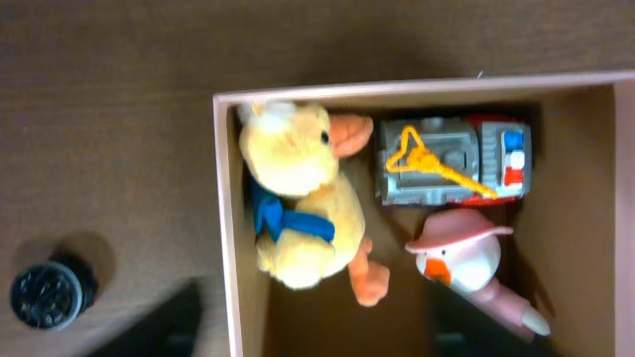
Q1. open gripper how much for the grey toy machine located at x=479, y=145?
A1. 46 mm.

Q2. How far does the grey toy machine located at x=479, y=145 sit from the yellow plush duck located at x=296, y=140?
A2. 100 mm.

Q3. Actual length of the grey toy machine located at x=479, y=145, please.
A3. 81 mm.

